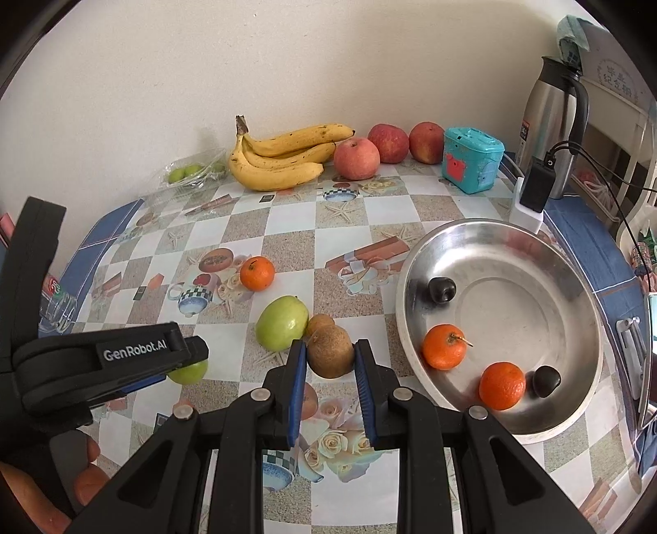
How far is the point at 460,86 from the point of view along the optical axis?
327mm

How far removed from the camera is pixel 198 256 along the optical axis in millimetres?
310

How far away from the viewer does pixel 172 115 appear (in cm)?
37.5

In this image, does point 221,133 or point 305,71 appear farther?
point 221,133

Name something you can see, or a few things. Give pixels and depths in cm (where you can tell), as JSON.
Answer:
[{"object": "steel bowl", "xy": [575, 288]}, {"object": "steel kettle", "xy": [552, 111]}, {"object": "smaller kiwi", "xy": [319, 323]}, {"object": "teal box", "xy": [472, 158], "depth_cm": 27.3}, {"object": "brown kiwi", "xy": [331, 355], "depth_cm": 10.8}]

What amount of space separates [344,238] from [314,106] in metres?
0.301

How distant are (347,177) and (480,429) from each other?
367mm

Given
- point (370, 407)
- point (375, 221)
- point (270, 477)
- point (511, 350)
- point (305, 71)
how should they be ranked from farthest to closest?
point (305, 71) > point (375, 221) > point (511, 350) > point (270, 477) > point (370, 407)

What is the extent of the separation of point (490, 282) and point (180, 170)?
59.4 centimetres

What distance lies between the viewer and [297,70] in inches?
13.17

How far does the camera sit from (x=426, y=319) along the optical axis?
0.212 meters

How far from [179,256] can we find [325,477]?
0.328 metres

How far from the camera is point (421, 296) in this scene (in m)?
0.221

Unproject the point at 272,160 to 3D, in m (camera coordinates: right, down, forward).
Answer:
(-0.094, -0.210, 0.391)

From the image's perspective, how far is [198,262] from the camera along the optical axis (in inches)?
11.95

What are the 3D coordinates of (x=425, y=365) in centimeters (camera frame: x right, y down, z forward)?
(7.2, 6.1, 16.9)

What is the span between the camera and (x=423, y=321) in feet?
0.689

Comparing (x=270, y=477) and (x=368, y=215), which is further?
(x=368, y=215)
